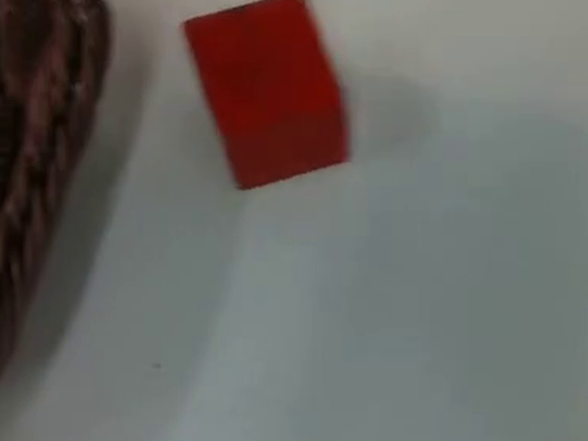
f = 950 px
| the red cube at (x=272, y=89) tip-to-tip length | 7 centimetres |
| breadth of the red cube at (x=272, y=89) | 5 centimetres |
